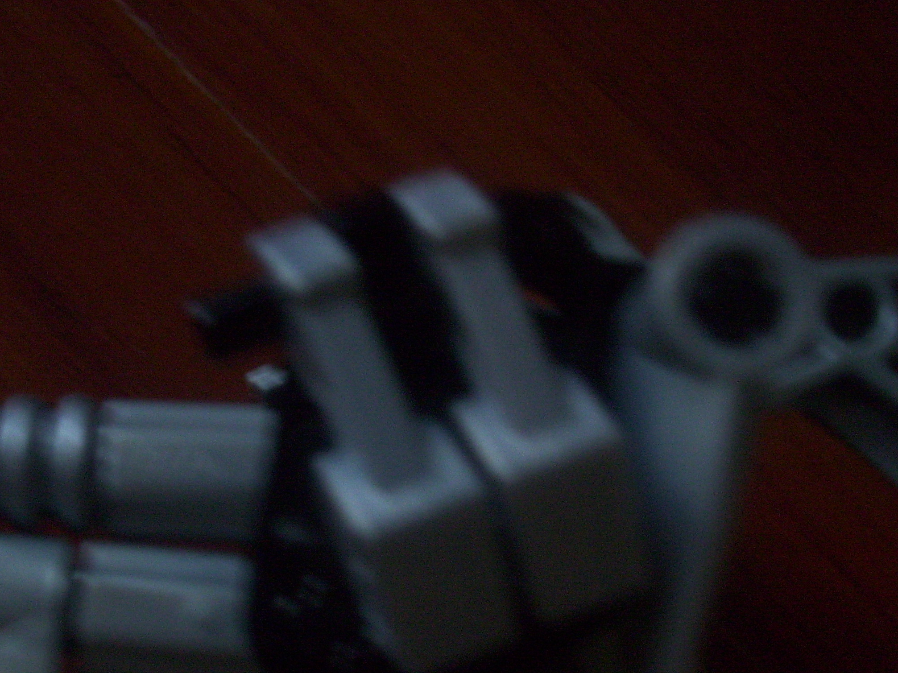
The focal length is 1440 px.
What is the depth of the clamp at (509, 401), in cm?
7.6
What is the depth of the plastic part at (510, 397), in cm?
7.6
